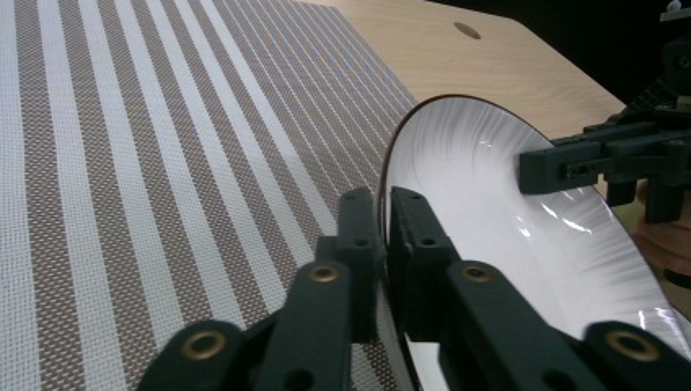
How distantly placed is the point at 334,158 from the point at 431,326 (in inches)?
6.95

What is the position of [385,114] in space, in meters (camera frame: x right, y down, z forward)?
(0.034, -0.069, 0.304)

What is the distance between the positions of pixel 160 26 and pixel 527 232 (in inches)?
11.61

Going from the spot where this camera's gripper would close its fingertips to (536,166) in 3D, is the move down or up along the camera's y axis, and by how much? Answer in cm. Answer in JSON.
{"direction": "up", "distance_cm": 2.2}

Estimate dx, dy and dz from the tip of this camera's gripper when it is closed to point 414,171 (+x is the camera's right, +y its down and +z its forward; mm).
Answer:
(22, -18, 49)

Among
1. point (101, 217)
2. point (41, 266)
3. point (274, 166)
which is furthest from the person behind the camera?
point (274, 166)

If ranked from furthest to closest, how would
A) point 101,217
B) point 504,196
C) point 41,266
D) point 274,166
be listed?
1. point 274,166
2. point 504,196
3. point 101,217
4. point 41,266

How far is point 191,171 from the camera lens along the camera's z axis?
0.639ft

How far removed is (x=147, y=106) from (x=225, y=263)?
116 mm

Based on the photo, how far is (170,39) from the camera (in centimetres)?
26.4

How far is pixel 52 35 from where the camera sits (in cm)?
22.4

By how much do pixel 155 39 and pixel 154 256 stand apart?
0.18 meters

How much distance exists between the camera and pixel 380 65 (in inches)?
14.22

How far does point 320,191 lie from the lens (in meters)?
0.22

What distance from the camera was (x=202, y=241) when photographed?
0.17 meters

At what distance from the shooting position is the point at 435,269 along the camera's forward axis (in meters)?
0.08

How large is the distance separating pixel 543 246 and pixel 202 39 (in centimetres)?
28.2

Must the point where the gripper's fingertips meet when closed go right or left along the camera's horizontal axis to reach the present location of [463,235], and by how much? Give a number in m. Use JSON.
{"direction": "right", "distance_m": 0.048}

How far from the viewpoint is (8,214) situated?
5.83 inches

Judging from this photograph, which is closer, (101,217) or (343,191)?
(101,217)

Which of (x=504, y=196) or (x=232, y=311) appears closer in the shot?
(x=232, y=311)

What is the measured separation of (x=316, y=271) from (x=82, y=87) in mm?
215

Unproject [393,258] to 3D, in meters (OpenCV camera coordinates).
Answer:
(0.011, 0.015, 0.086)

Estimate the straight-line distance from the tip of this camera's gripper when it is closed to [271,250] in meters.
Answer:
0.09

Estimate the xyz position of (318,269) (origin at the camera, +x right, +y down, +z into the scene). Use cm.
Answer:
(-0.6, 1.5, 7.2)

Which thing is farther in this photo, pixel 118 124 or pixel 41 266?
pixel 118 124

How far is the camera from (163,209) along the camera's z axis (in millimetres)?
175
